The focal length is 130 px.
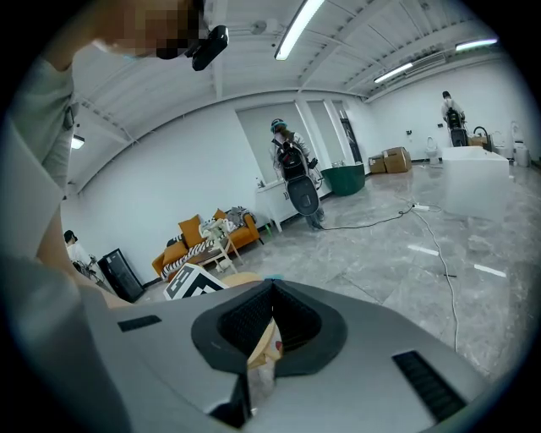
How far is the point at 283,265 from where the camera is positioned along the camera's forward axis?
129.0 centimetres

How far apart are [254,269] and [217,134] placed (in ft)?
7.886

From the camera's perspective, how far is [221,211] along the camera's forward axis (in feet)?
7.004

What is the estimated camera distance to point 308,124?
2.635 m

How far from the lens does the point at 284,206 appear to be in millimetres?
2129

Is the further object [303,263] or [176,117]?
[176,117]

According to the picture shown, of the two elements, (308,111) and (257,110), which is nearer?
(257,110)

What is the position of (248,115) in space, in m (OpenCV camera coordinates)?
(-0.533, -2.152, 2.217)

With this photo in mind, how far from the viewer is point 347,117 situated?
10.344ft

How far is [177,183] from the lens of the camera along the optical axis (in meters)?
1.917

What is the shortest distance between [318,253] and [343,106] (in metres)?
4.729

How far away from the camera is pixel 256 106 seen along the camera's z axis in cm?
223.6

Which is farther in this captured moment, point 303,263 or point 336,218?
point 336,218

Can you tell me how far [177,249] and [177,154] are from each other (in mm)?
1675

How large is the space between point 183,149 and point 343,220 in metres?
2.928

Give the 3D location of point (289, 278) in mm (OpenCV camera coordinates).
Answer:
(144, 547, 1087)

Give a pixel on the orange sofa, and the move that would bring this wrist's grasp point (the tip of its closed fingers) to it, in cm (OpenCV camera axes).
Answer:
(192,226), offset (-138.0, 8.2, 185.4)

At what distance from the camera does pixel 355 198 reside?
2.203 metres
